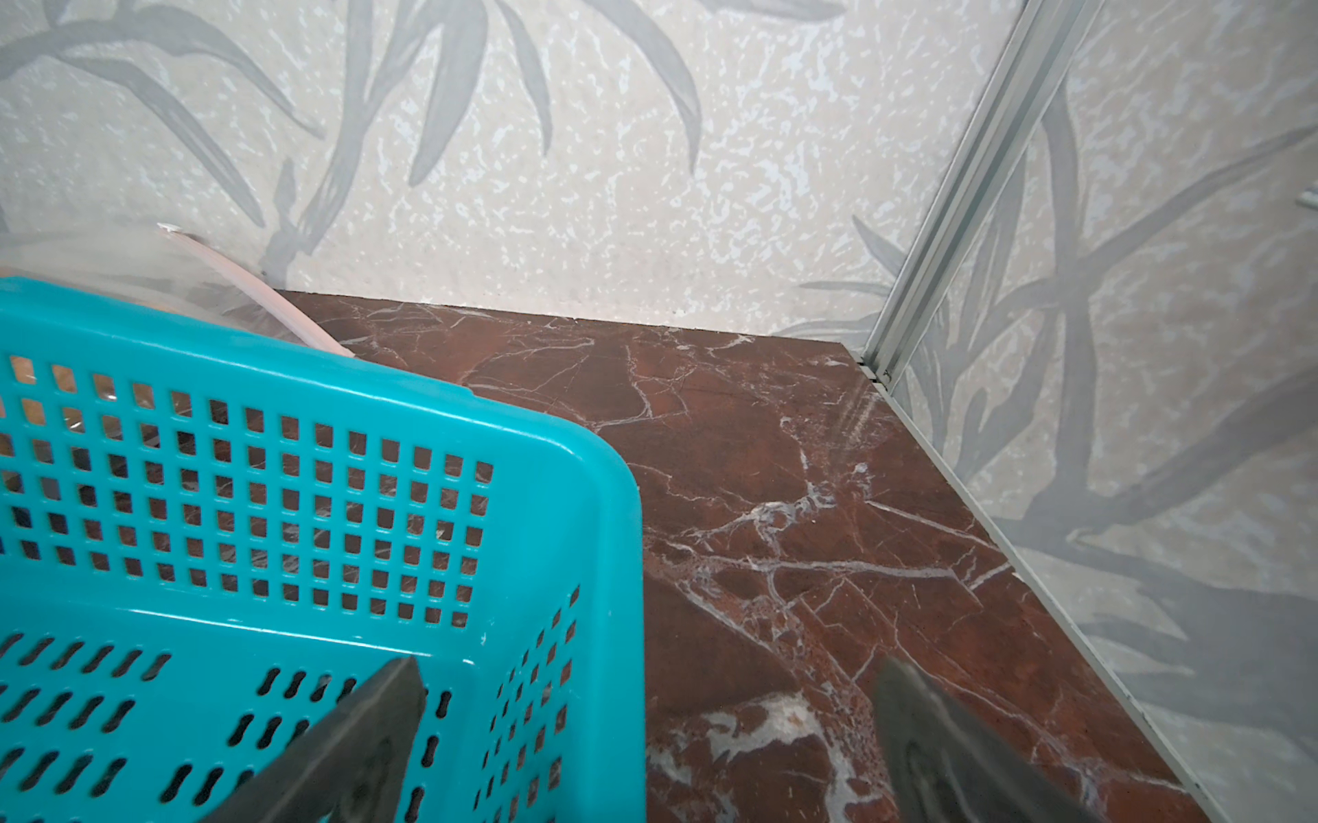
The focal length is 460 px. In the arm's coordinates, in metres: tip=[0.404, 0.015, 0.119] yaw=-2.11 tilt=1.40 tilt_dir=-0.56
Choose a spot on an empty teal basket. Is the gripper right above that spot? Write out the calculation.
Empty teal basket: at (570, 542)
Going straight down, the gripper lands at: (643, 694)
Error right in the image ~ -0.022 m
Error up in the image ~ 0.053 m
Image right, in the arm's axes = (cos(yaw), sin(yaw)) = (cos(-2.11), sin(-2.11)) = (-0.513, -0.858)
Image up, in the arm's axes = (-sin(yaw), cos(yaw)) = (0.858, -0.513)
Move = error right * image right + error up * image up = -0.022 * (-0.513, -0.858) + 0.053 * (0.858, -0.513) = (0.057, -0.008) m
Target = tip + move = (0.404, 0.015) + (0.057, -0.008) = (0.461, 0.007) m
Distance to move = sqrt(0.057**2 + (-0.008)**2) = 0.058 m
Lined up (within 0.02 m)? 0.058 >= 0.02, so no
